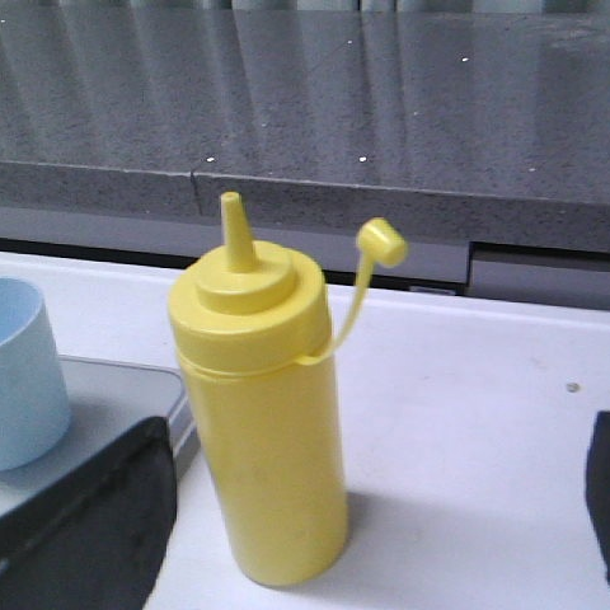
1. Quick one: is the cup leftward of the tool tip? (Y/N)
Y
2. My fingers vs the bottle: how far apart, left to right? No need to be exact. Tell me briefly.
I'd say 5 cm left.
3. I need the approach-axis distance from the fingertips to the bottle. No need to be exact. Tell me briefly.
11 cm in the pointing direction.
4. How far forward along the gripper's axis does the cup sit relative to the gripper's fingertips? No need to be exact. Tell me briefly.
That'd be 17 cm.
